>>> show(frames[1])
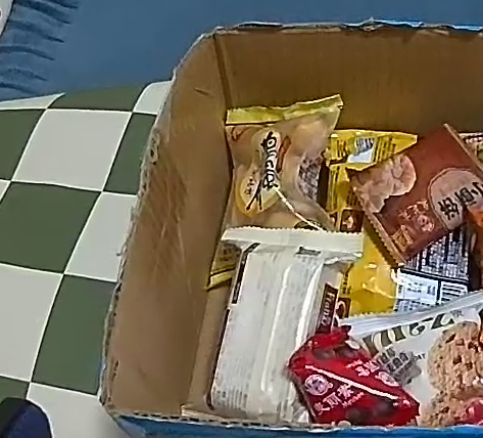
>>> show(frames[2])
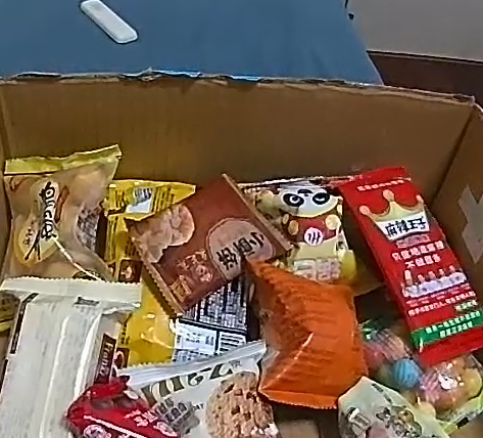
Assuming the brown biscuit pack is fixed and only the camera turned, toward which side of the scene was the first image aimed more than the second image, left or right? Left.
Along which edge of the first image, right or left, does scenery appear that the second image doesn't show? Left.
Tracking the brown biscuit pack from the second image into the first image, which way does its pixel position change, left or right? Right.
